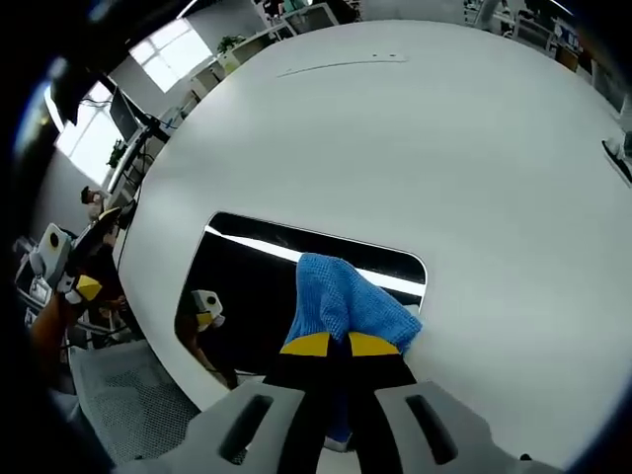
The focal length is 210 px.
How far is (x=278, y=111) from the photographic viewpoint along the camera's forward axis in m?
0.275

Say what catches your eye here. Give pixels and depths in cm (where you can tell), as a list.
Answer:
- mesh chair seat (124, 395)
- blue cleaning cloth (345, 300): 11.5 cm
- dark rectangular mirror (259, 285)

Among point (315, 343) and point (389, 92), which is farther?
point (389, 92)

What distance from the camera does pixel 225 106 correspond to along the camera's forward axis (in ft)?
1.273

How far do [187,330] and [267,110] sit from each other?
0.345m

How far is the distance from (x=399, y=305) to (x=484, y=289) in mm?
68

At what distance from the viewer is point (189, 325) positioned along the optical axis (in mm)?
177

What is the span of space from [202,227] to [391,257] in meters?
0.220

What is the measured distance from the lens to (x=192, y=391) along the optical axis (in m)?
0.150

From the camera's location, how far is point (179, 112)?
116.99 inches

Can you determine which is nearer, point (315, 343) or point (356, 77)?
point (315, 343)

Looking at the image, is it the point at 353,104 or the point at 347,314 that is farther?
the point at 353,104

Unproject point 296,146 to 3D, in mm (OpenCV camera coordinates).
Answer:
(-34, -109, 223)

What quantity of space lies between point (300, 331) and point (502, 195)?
0.192 meters

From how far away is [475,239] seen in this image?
0.126 metres

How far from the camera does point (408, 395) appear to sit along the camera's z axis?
0.050m

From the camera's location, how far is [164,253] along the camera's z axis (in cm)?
24.6

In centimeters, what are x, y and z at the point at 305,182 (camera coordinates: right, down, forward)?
(-2.0, -5.7, 19.6)
